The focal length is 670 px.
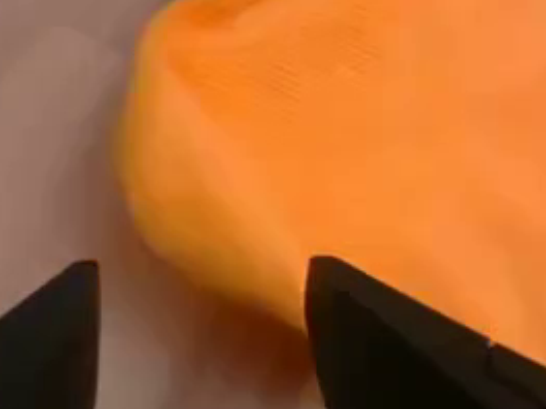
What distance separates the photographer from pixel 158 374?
0.431 ft

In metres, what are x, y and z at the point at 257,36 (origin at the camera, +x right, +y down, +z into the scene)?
(-0.004, -0.041, 0.166)

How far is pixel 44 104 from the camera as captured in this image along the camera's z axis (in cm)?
15.1

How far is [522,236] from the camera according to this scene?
16.8 centimetres

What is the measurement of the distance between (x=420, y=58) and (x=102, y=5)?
8.5 centimetres

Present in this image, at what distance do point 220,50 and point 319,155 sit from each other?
0.113ft

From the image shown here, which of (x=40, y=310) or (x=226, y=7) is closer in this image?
(x=40, y=310)

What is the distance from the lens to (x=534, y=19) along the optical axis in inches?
8.14

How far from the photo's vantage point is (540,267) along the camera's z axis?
16.6cm

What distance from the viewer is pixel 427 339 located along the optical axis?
0.267 ft

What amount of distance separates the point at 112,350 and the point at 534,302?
0.305ft

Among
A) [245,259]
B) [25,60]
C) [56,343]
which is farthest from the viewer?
[25,60]

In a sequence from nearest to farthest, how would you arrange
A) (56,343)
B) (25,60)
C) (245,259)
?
(56,343) < (245,259) < (25,60)

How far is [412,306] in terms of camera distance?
0.093 metres

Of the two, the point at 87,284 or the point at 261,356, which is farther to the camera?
the point at 261,356

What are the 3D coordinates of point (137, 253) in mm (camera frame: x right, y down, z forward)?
(-29, 11, 143)

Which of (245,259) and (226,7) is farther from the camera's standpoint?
(226,7)

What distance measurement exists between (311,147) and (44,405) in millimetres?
106

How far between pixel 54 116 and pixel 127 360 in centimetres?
6.0

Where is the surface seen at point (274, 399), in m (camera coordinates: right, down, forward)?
(0.000, 0.039, 0.139)

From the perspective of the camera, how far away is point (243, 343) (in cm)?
14.2

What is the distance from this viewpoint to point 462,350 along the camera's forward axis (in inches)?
3.11

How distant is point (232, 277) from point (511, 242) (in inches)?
2.71
